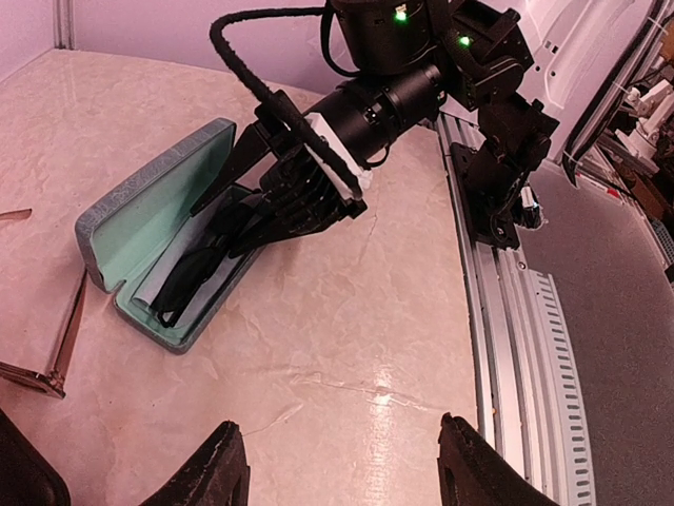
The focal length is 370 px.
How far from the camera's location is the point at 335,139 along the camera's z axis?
0.202 meters

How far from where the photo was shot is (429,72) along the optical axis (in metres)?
0.237

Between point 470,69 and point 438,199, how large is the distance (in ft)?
0.725

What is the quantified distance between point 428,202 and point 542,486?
1.051 ft

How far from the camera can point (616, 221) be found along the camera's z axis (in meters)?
0.575

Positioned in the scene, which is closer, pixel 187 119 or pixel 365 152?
pixel 365 152

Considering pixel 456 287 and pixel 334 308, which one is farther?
pixel 456 287

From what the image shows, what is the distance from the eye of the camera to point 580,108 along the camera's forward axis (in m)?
0.554

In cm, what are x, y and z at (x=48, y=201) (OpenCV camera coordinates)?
(-27.4, -4.9, 27.6)

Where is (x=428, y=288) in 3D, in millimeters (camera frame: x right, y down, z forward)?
(83, 32, 337)

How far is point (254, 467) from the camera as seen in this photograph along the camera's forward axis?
0.202 meters

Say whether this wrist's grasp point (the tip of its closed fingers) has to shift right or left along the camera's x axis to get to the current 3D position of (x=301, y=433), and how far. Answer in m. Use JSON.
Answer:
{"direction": "left", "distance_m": 0.025}

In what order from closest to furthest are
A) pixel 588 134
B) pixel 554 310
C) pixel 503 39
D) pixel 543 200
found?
1. pixel 503 39
2. pixel 554 310
3. pixel 543 200
4. pixel 588 134

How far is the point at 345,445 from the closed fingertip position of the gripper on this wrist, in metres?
0.154

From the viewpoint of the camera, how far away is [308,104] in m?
0.498

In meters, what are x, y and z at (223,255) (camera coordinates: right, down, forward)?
(-0.086, 0.001, 0.271)

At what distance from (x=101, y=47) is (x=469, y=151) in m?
0.701

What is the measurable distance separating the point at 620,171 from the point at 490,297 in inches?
51.83

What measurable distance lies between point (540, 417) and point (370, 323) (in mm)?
177

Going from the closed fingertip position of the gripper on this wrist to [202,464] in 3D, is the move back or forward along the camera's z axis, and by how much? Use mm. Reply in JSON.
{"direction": "back", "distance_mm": 25}

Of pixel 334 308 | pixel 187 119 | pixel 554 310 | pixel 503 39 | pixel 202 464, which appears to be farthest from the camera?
pixel 187 119

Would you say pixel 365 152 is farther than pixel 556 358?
No

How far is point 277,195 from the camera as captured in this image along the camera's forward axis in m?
0.166

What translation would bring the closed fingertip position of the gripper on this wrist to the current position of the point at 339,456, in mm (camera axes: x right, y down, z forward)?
(0, 83, 126)

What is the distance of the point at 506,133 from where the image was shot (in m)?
0.370

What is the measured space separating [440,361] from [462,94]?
8.31 inches

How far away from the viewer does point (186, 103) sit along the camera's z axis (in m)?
0.428
